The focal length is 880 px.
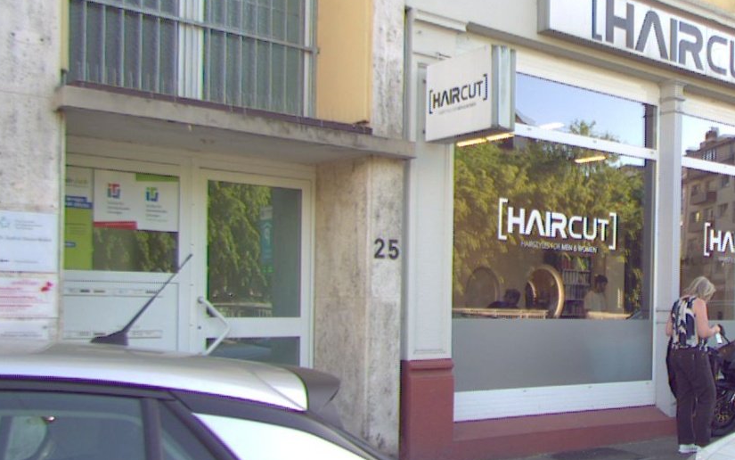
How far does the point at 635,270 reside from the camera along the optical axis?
354 inches

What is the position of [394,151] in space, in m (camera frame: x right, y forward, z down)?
(0.23, 7.16, -0.60)

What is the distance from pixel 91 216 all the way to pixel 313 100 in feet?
6.66

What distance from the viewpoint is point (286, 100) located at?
7709 millimetres

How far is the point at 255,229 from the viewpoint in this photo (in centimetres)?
908

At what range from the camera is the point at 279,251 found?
8.45 m

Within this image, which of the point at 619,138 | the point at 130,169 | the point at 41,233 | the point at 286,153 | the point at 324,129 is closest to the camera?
the point at 41,233

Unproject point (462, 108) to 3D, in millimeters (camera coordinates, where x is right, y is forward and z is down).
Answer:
(749, 6939, -906)

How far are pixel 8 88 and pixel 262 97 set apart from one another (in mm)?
2239

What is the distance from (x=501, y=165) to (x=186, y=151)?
782cm

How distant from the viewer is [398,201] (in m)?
7.21

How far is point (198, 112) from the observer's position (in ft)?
20.4

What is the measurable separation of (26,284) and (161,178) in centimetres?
159

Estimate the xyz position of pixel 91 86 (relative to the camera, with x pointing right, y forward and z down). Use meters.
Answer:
(-1.62, 5.89, -0.82)

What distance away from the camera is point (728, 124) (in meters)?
11.3

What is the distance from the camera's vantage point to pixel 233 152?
750 centimetres

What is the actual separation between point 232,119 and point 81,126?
1.20 m

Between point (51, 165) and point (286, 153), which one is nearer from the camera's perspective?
point (51, 165)

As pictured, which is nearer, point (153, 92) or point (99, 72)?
point (153, 92)

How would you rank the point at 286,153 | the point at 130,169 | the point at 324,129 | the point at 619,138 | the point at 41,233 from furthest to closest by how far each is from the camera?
the point at 619,138 > the point at 286,153 > the point at 130,169 > the point at 324,129 > the point at 41,233

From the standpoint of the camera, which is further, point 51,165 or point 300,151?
point 300,151

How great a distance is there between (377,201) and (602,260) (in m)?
8.66

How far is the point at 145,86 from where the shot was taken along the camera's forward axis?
255 inches
